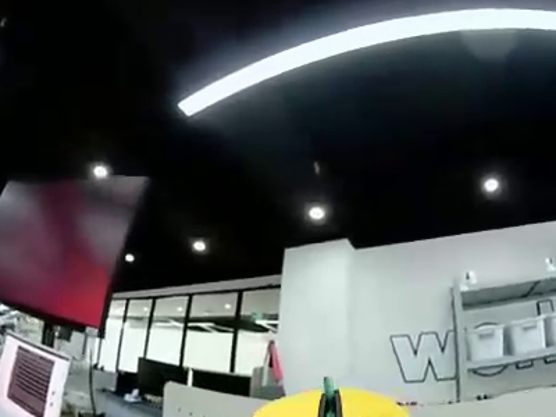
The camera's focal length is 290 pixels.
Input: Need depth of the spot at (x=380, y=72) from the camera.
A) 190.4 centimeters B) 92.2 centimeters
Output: A
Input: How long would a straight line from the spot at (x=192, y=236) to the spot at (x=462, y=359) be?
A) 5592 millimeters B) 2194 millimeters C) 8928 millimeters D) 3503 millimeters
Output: D
